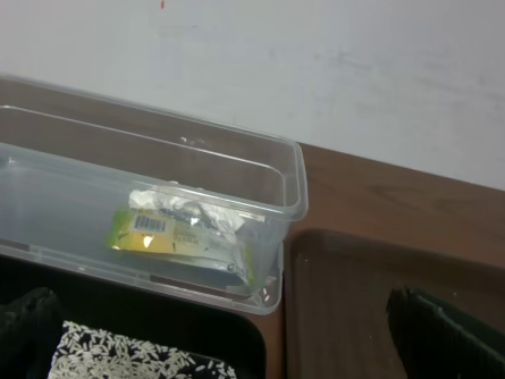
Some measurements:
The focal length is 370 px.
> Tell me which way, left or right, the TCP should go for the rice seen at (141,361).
Left.
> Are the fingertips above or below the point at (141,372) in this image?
The fingertips appear above the point at (141,372) in the image.
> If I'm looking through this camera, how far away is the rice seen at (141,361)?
26.0 cm, roughly.
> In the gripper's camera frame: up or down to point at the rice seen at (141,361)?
Move down in the image.
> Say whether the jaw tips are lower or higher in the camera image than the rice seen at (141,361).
In the camera image, the jaw tips appear higher than the rice seen at (141,361).
